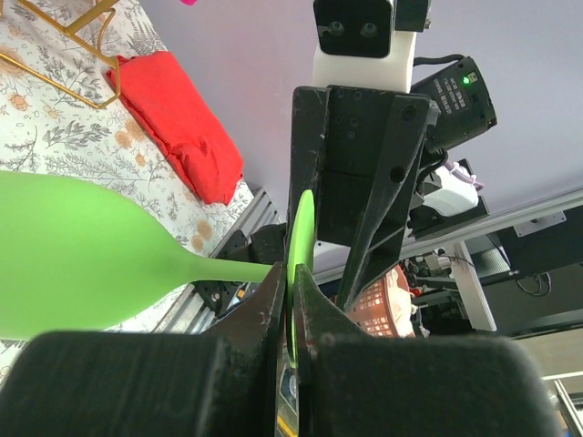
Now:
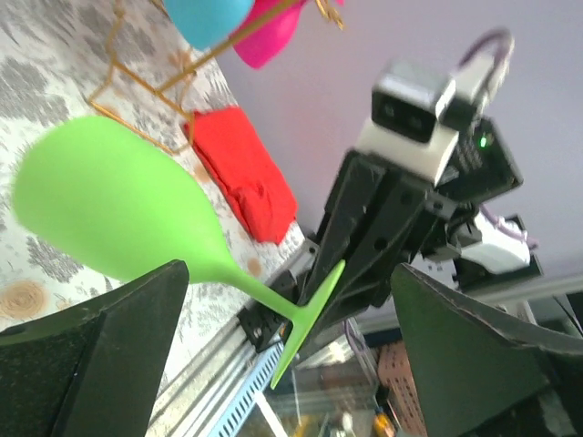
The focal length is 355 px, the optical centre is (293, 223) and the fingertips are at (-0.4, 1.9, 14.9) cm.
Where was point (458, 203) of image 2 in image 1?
[432, 148]
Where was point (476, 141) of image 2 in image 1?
[459, 80]
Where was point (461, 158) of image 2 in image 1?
[443, 98]
